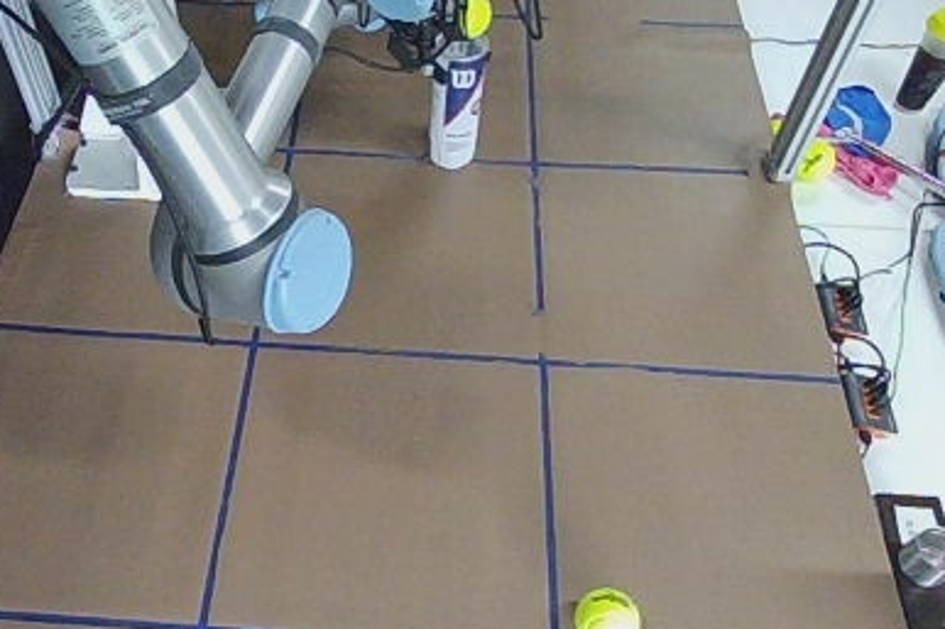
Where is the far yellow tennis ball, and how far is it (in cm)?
(608, 620), 97.1 cm
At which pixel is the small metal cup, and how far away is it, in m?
(929, 556), 1.085 m
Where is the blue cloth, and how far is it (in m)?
(858, 108), 1.686 m
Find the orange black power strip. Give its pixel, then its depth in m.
(870, 402), 1.280 m
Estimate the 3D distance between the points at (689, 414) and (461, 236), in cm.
42.8
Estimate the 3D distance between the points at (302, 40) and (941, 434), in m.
1.045
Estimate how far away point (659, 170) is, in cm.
146.3
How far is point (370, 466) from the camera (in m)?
1.144
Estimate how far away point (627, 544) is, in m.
1.085
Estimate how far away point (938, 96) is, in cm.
170.7
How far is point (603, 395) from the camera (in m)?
1.214
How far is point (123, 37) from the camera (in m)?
0.674
